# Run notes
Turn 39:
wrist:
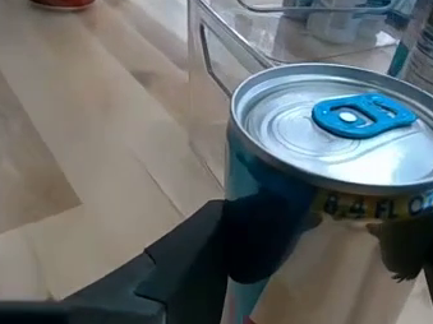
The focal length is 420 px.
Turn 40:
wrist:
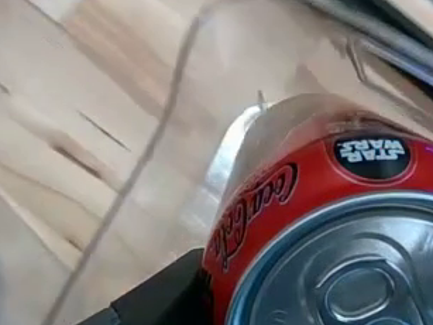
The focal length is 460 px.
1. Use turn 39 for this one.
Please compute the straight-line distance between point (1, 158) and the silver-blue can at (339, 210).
0.233 metres
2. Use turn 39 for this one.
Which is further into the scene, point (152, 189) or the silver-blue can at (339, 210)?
point (152, 189)
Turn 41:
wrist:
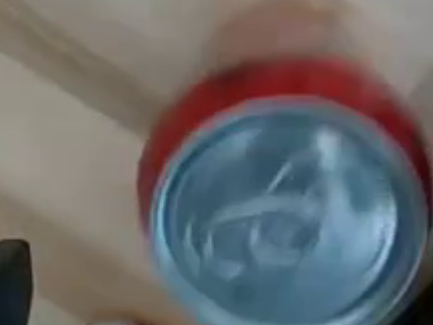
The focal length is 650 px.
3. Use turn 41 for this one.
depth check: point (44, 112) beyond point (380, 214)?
yes
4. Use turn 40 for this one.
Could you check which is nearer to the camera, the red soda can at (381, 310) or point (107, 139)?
the red soda can at (381, 310)
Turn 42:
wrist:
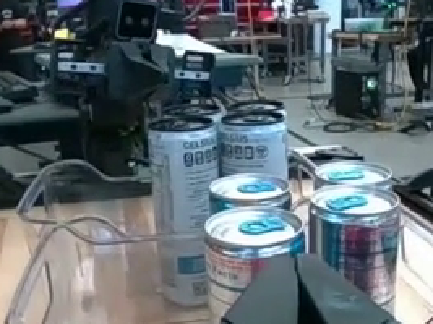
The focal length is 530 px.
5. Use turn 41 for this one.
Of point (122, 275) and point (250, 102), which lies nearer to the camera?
point (250, 102)
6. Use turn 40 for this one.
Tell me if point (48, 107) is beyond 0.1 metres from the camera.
yes
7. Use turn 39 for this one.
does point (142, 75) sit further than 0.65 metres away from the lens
no
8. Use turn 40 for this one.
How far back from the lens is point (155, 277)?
0.089 metres
